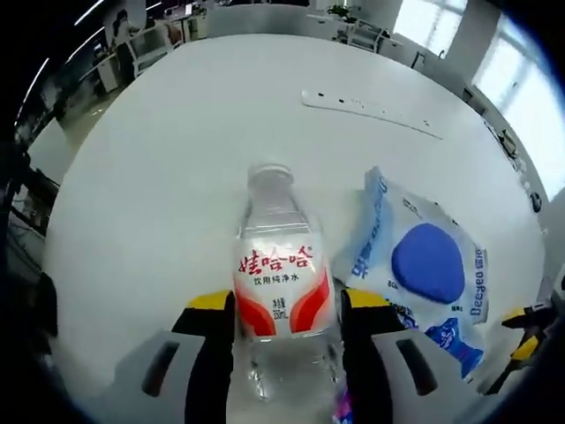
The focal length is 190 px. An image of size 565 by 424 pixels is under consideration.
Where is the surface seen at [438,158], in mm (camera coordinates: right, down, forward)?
(245, -85, 223)

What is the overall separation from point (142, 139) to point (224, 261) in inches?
8.27

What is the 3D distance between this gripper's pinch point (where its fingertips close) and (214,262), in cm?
5.6

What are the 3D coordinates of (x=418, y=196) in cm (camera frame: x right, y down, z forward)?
(13.6, -1.5, 16.1)

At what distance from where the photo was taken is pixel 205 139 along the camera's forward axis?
0.187 meters

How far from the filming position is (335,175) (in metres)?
0.178

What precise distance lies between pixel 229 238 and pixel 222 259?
17 millimetres

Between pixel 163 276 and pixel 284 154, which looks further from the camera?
pixel 284 154

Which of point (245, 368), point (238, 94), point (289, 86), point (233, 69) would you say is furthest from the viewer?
point (233, 69)

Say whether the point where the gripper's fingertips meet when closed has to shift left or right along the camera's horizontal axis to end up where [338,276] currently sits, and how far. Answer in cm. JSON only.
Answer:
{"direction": "right", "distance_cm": 4.0}

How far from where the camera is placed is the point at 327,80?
0.918 ft

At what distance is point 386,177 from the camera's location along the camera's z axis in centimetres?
18.6

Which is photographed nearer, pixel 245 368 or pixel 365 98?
pixel 245 368

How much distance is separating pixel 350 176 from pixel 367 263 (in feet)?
0.298

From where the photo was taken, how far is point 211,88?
240 millimetres

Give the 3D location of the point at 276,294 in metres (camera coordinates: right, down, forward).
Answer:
(-0.005, 0.036, 0.075)

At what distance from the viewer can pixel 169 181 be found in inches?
6.28

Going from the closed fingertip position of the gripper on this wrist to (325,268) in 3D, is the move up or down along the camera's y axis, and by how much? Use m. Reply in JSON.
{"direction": "up", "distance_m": 0.023}

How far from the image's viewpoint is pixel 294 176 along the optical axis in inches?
6.82

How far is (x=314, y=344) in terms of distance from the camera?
0.231 ft

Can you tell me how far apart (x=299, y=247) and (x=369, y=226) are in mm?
72

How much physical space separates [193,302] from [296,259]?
0.206 ft

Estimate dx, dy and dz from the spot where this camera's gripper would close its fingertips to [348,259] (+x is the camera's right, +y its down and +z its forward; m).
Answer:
(0.047, -0.015, 0.005)

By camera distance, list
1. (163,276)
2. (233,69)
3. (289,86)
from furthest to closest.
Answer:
(233,69), (289,86), (163,276)

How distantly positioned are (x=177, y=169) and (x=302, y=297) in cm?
17.1

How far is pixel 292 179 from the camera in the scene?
171 millimetres
